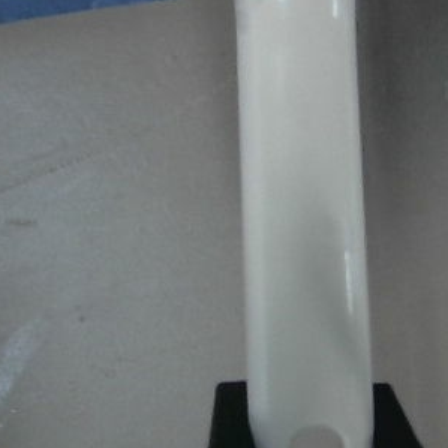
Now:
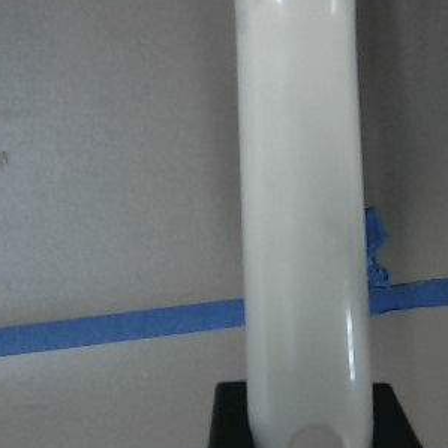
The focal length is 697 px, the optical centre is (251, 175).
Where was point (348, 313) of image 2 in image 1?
moved
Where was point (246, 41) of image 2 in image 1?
moved
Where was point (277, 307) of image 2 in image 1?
moved
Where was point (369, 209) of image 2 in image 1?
out of view
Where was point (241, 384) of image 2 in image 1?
on the gripper
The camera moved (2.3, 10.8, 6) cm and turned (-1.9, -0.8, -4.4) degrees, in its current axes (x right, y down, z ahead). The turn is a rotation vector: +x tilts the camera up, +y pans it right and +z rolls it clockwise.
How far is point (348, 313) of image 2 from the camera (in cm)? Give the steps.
Same point in image 1: it moved, so can't triangulate
Estimated depth ≈ 12.6 cm
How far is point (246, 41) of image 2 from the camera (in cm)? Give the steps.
Same point in image 1: it moved, so can't triangulate
Estimated depth ≈ 13.4 cm
